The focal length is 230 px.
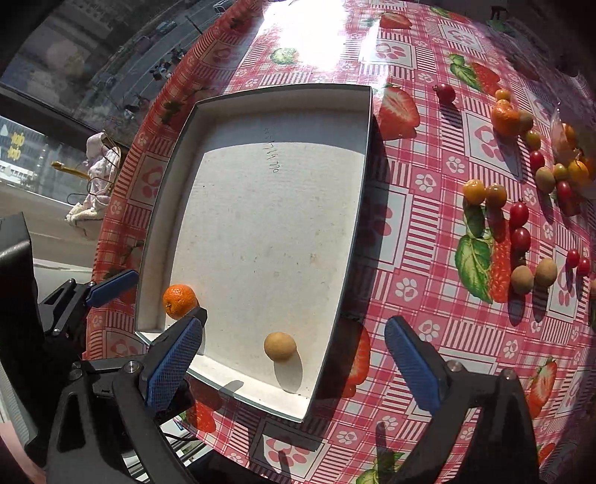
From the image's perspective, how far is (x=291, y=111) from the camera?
21.3cm

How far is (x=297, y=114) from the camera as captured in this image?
211mm

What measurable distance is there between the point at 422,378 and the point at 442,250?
13.1 centimetres

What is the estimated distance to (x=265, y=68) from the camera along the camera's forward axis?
0.808ft

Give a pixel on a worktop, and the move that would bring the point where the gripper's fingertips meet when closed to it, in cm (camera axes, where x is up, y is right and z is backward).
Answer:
[428,185], offset (9.6, 11.8, -4.1)

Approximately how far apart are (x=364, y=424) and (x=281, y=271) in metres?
0.164

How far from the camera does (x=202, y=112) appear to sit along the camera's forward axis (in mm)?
233

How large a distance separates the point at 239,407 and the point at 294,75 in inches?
15.75

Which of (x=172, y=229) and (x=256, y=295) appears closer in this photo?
(x=256, y=295)

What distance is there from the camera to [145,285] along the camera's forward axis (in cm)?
22.2

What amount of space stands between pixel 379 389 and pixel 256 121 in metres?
0.297

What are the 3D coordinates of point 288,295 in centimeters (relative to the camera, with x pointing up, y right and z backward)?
(-3.5, -0.4, -19.3)

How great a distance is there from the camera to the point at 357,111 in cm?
18.7

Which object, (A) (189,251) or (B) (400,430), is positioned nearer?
(B) (400,430)

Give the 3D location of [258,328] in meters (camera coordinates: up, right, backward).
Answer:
(-0.067, -0.031, -0.199)

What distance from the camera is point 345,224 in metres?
0.186

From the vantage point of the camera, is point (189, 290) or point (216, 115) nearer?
point (189, 290)

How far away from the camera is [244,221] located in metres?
0.215
